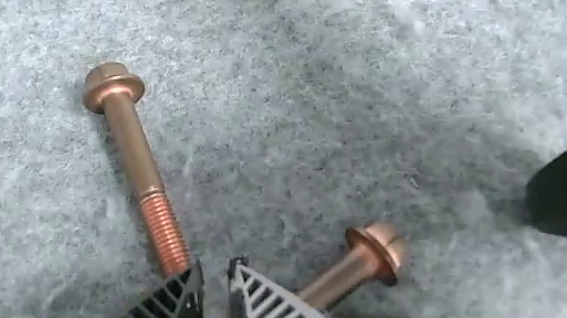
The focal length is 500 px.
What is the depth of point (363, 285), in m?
0.150
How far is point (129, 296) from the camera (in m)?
0.147
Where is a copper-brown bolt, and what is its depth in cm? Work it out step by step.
Pixel: (113, 89)
Endpoints: (100, 65), (188, 255)
Apparent span = sqrt((188 - 100)^2 + (255 - 65)^2) = 209 px
Actual span ≈ 6.9 cm
Distance from the camera = focal length * actual span / apparent span = 500 * 6.9 / 209 = 16.5 cm
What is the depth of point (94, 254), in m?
0.152
